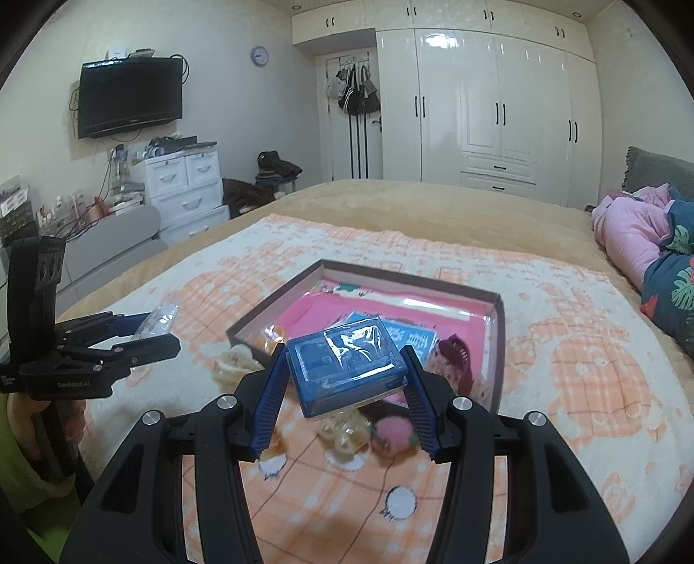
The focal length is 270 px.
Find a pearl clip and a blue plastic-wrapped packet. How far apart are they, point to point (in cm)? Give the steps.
Pearl clip: pixel (347, 436), depth ≈ 19.7 cm
Blue plastic-wrapped packet: pixel (347, 365), depth ≈ 9.5 cm
Gap across the image ≈ 9.6 cm
Depth gap = 19.7 - 9.5 = 10.2 cm
Total distance = √(gap across the image² + depth gap²) = √(9.6² + 10.2²) = 14.0 cm
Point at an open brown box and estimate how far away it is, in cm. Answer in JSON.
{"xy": [408, 278], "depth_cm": 40.3}
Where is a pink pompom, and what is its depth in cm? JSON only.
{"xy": [393, 432], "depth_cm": 19.0}
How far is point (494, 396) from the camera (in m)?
0.21
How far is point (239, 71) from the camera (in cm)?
167.1
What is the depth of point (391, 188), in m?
1.38
